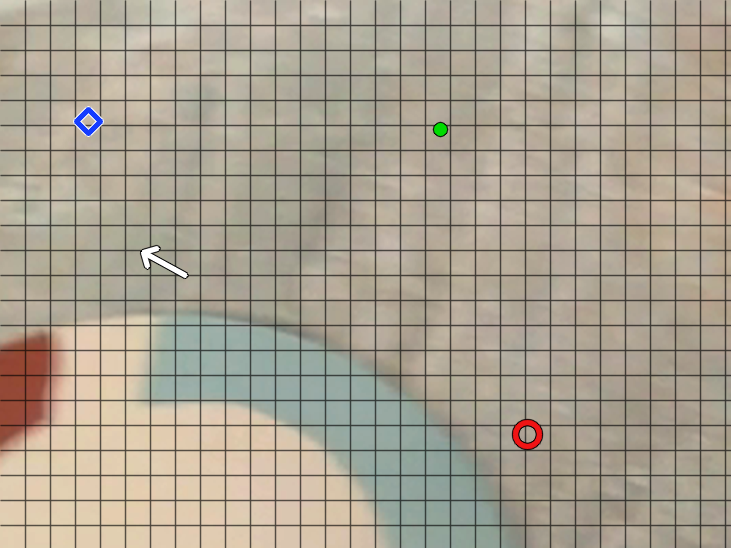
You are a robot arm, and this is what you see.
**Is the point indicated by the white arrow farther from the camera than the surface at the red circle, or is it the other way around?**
The point indicated by the white arrow.

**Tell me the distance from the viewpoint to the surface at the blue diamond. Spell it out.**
Forty-three centimetres.

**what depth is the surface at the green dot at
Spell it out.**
Thirty-nine centimetres.

